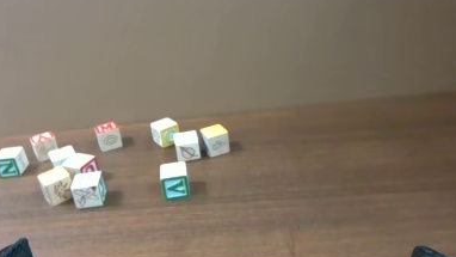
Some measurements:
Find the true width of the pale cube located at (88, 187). 36mm
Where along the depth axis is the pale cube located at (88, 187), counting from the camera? 432mm
